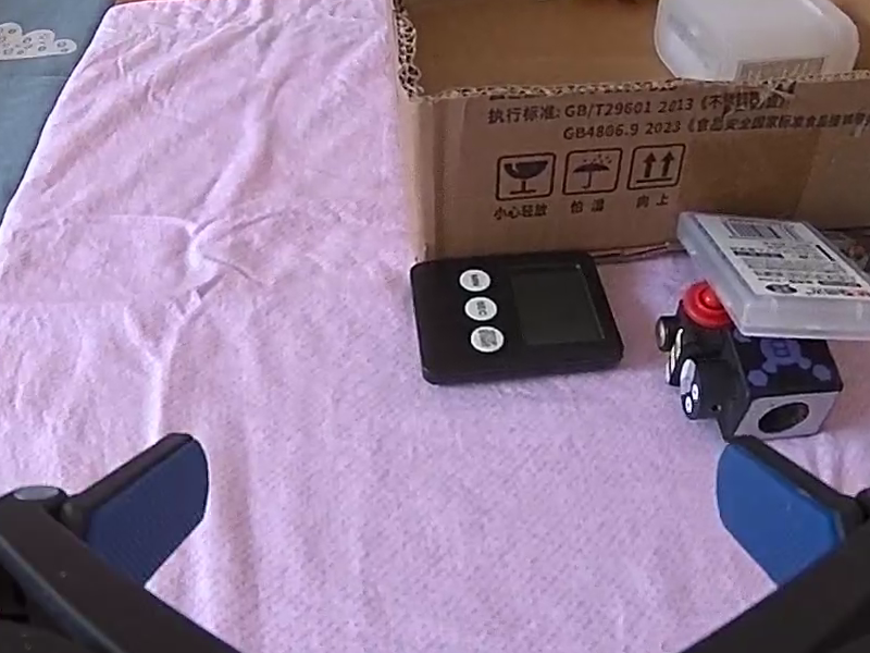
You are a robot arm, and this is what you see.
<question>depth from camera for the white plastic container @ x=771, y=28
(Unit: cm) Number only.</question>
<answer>34.8</answer>
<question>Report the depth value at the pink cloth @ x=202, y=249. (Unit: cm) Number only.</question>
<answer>31.0</answer>
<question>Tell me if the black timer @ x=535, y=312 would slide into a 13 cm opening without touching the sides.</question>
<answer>Yep</answer>
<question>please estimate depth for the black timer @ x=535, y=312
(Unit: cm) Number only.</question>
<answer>28.0</answer>
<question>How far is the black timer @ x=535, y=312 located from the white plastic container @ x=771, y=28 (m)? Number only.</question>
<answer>0.184</answer>
